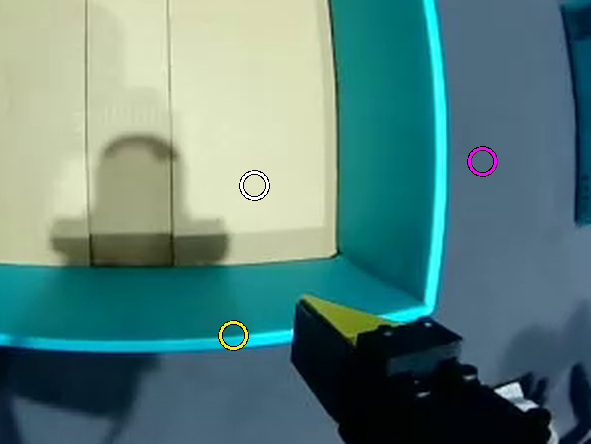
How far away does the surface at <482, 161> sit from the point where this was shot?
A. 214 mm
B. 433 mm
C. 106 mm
B
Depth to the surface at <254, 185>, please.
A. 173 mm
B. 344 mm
B
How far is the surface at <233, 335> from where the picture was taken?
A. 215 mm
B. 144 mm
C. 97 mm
A
